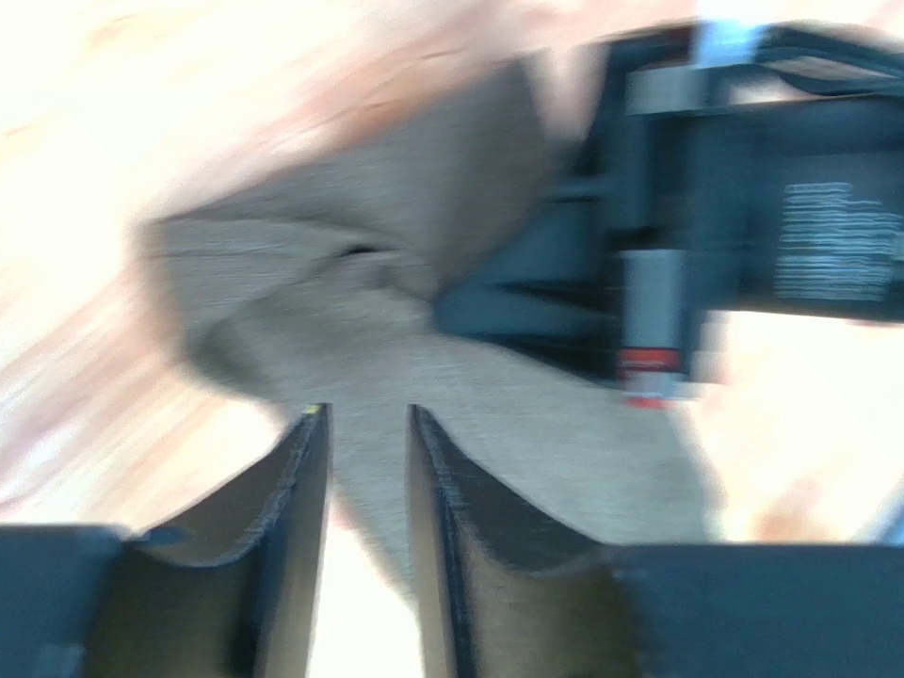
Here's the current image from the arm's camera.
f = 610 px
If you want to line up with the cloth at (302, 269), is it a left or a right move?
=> Left.
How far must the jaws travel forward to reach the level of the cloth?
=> 91 millimeters.
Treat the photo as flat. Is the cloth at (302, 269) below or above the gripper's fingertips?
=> Above.
